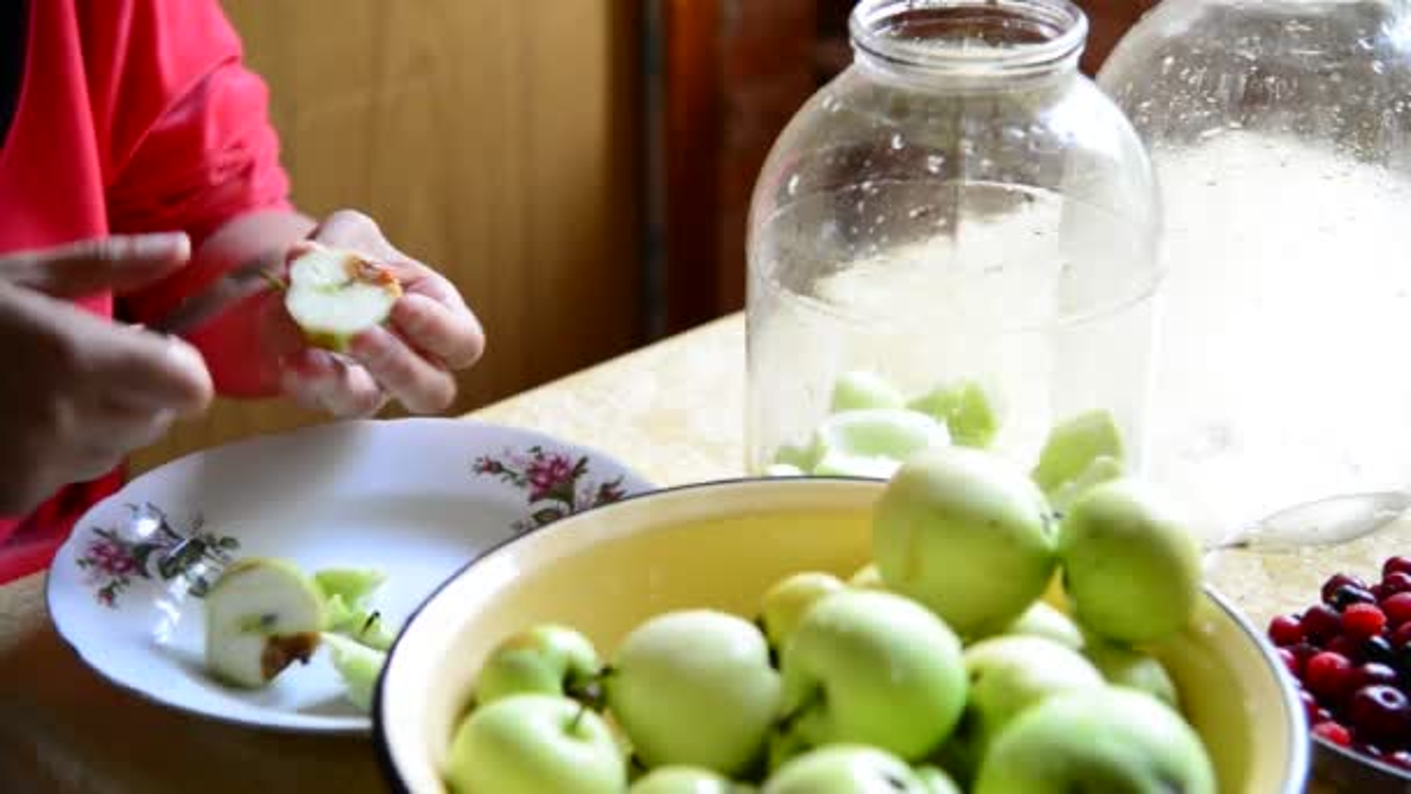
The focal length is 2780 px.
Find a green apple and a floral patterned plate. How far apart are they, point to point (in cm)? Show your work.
Green apple: pixel (964, 537), depth ≈ 90.3 cm
Floral patterned plate: pixel (309, 525), depth ≈ 116.0 cm
Offset across the image ≈ 25.0 cm
Depth offset = 116.0 − 90.3 = 25.7 cm
Distance = √(offset across the image² + depth offset²) = √(25.0² + 25.7²) = 35.9 cm
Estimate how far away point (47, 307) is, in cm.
108.8
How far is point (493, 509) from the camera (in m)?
1.18
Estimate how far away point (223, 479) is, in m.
1.17
